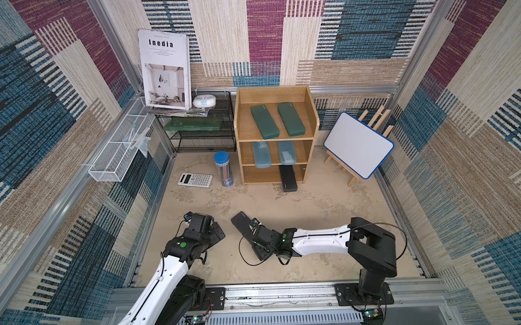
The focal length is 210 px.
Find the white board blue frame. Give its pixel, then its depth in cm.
(367, 149), 89.2 cm
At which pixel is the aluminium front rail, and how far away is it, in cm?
(311, 304), 74.2 cm
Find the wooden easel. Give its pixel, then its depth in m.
(376, 121), 0.914 m
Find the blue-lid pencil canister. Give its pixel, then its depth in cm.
(221, 158), 93.3 cm
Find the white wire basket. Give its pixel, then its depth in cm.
(111, 165), 71.3 cm
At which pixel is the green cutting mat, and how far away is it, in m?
(179, 124), 1.002 m
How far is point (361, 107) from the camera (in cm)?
106.7
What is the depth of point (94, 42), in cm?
70.5
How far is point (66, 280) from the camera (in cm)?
59.4
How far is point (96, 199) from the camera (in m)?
0.703
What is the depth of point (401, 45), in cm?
83.2
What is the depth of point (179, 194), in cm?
104.3
